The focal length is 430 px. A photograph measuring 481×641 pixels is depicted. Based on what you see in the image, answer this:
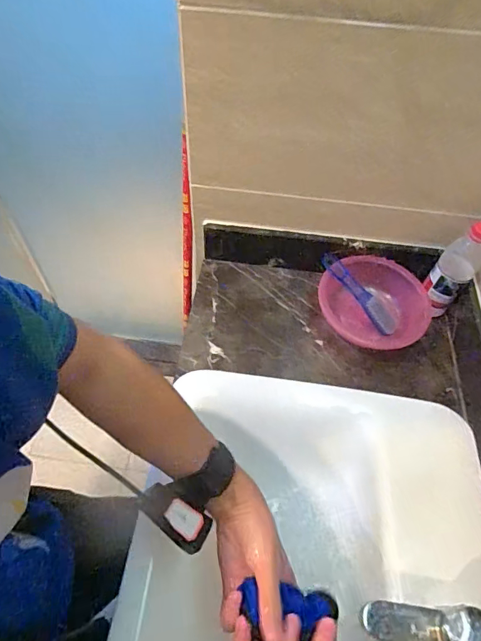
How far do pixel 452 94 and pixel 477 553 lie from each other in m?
0.59

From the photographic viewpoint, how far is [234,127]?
0.69 m

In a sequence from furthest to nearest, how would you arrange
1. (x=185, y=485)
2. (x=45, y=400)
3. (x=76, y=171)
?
(x=76, y=171) → (x=185, y=485) → (x=45, y=400)

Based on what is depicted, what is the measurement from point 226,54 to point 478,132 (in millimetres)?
388

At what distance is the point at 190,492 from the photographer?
1.469 feet

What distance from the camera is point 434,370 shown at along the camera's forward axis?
788 millimetres

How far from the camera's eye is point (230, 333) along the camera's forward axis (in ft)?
2.70

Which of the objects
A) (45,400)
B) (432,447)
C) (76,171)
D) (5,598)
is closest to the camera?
(45,400)

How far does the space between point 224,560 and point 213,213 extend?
22.41 inches

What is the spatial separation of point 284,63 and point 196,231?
14.15 inches

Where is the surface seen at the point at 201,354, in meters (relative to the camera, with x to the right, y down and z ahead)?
(-0.071, 0.057, 0.800)

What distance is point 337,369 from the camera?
792 millimetres

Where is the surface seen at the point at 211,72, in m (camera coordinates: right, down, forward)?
(-0.043, -0.375, 0.608)

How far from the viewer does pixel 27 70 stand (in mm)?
715

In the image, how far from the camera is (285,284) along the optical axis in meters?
0.87

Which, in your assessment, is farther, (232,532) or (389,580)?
(389,580)

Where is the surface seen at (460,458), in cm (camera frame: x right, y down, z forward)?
(29.6, 18.0, 60.7)

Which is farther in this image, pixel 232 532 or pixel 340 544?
pixel 340 544

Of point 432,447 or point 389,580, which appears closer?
point 389,580

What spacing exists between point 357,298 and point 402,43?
426mm

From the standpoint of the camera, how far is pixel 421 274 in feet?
2.76

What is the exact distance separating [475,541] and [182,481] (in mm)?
377

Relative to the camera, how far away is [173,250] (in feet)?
3.67
